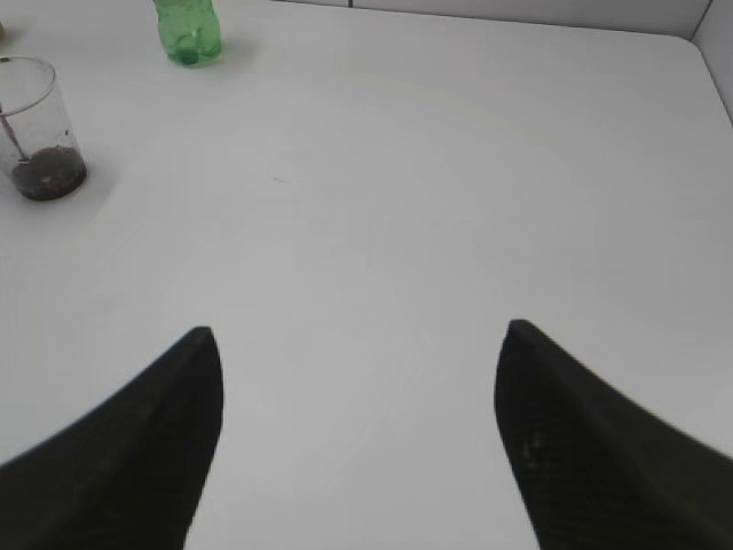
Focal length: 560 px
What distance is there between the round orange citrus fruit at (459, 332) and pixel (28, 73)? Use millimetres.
not in frame
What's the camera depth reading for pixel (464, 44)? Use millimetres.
~603 mm
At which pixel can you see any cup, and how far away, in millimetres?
(37, 128), 392 mm
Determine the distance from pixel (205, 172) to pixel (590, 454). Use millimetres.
~432 mm
